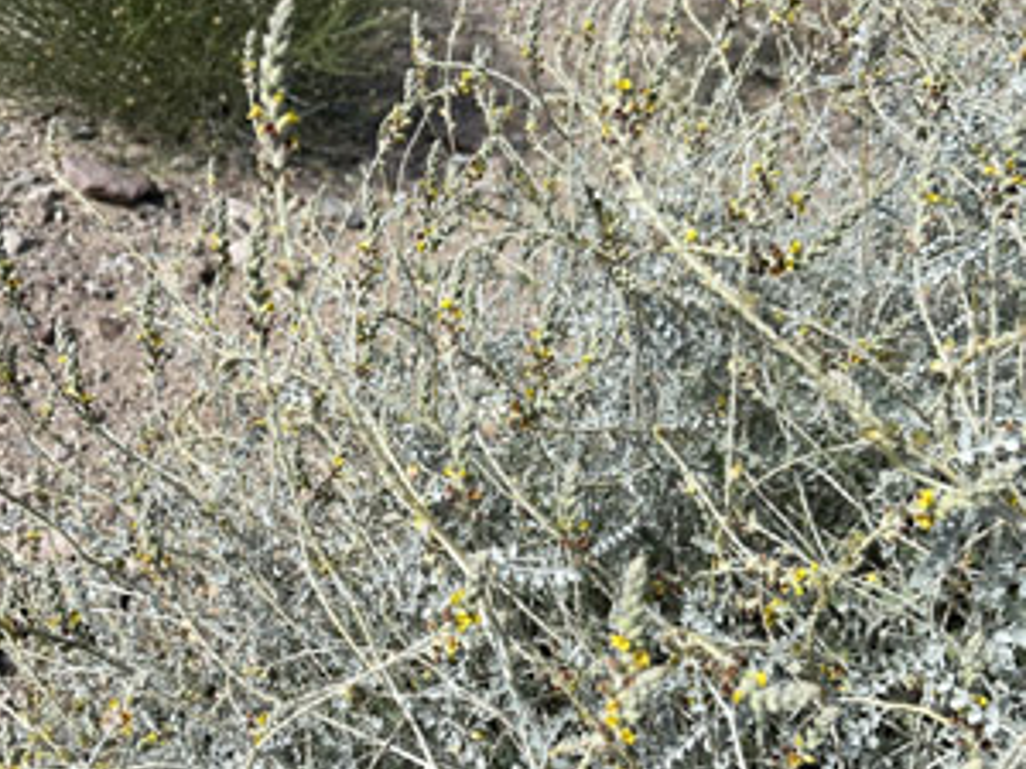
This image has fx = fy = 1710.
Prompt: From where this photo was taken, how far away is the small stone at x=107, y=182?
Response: 2.207 m

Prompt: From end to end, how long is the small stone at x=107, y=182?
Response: 0.130 m

